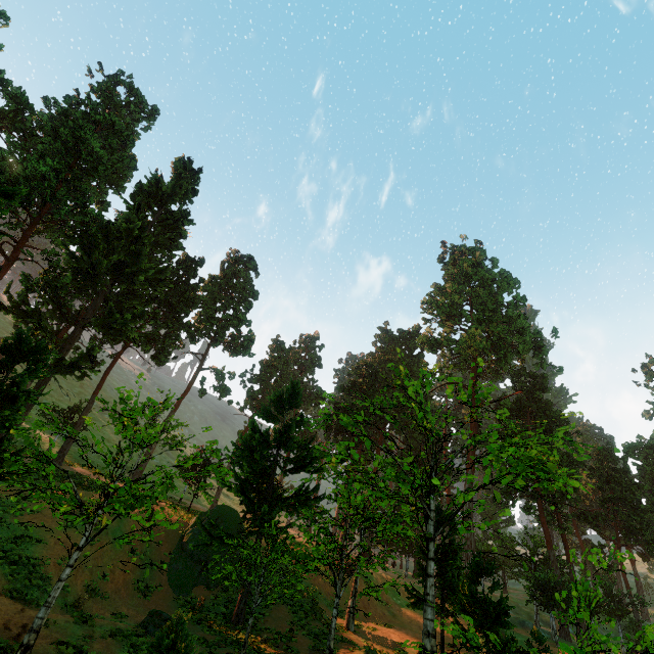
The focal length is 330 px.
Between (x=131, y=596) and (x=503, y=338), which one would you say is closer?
(x=131, y=596)

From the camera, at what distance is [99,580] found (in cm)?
1698

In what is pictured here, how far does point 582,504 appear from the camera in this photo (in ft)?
203

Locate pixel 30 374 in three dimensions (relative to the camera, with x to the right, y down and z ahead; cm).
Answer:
(-1210, 194, 1333)

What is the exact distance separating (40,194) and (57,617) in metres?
30.4

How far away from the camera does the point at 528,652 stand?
14484 millimetres

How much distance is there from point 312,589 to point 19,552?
19489 mm

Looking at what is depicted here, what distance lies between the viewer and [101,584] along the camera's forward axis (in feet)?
55.8

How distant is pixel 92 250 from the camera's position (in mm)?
27125

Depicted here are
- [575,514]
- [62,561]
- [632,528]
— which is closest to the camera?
[62,561]

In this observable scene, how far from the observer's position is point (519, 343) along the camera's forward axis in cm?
4225

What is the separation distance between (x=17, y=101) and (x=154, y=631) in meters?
40.9

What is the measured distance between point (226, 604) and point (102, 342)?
24.8 m

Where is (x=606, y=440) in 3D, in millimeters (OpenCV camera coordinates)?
(55021, 22431, 64375)

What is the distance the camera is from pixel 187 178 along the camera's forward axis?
38000mm

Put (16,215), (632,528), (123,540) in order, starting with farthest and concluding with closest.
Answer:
(632,528) → (16,215) → (123,540)

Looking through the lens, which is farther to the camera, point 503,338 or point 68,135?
point 503,338

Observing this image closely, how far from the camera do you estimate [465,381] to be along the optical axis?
67625 mm

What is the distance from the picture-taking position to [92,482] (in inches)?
926

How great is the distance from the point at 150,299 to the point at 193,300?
5.83 meters

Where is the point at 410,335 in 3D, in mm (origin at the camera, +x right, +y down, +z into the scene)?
(15289, 1595, 60031)

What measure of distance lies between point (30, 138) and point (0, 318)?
47294mm

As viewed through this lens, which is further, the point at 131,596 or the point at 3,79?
the point at 3,79
